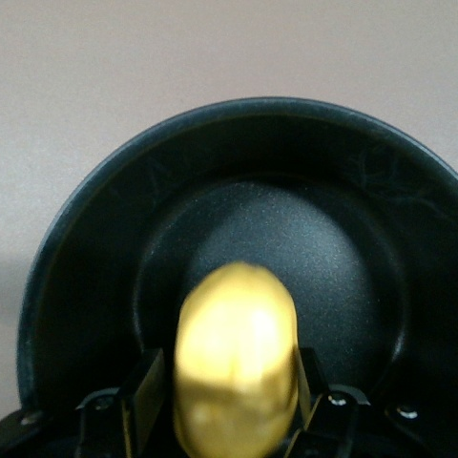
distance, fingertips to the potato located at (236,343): 1.3 inches
